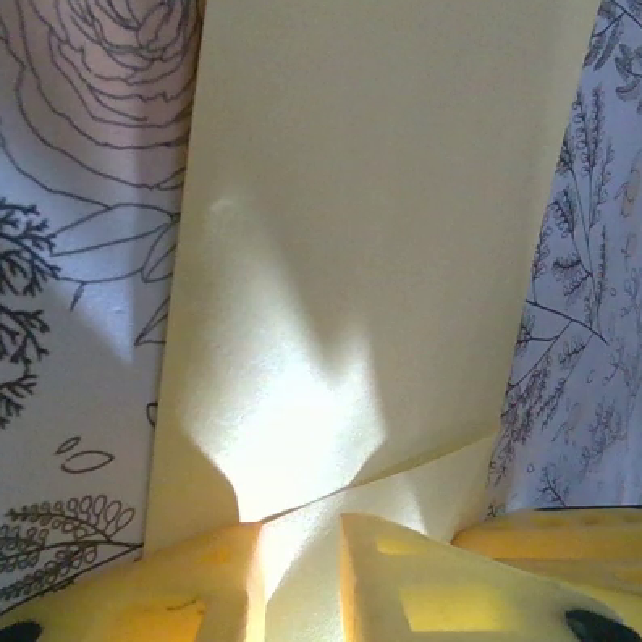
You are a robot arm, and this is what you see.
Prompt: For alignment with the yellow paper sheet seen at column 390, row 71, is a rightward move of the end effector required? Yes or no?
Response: Yes

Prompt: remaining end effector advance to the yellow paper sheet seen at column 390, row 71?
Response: 29mm

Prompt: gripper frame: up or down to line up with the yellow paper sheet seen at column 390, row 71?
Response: Up

